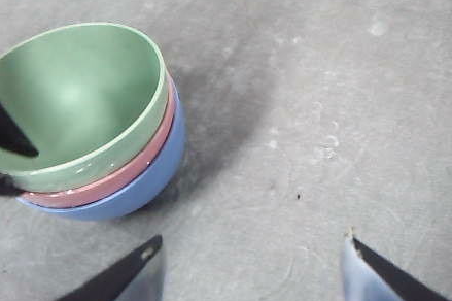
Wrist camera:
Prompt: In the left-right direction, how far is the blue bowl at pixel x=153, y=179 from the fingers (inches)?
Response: left: 3 in

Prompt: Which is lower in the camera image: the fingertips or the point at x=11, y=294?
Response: the point at x=11, y=294

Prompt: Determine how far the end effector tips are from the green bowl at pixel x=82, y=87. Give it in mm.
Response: 319 mm

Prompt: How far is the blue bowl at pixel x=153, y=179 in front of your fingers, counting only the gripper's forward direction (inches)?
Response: 8 in

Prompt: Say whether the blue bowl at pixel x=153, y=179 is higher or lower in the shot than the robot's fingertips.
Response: higher

